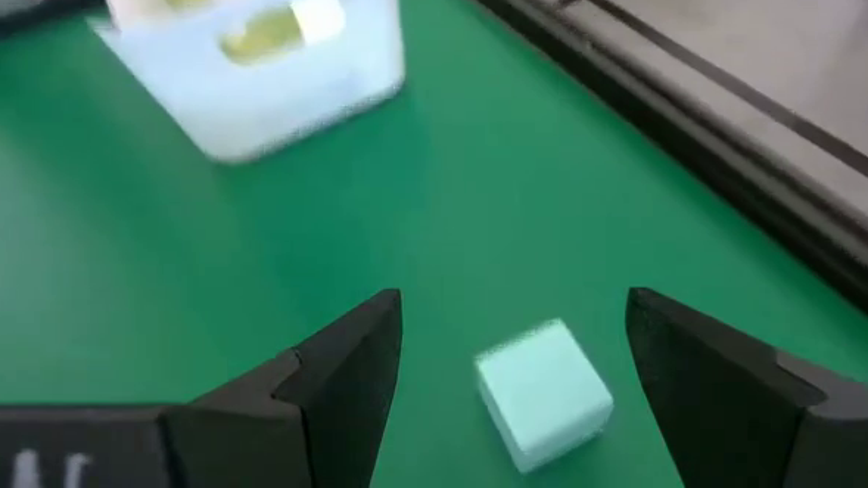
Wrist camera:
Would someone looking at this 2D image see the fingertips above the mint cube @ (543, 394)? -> Yes.
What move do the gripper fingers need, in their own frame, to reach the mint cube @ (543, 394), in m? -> Right by 0.012 m, then down by 0.040 m, then forward by 0.017 m.
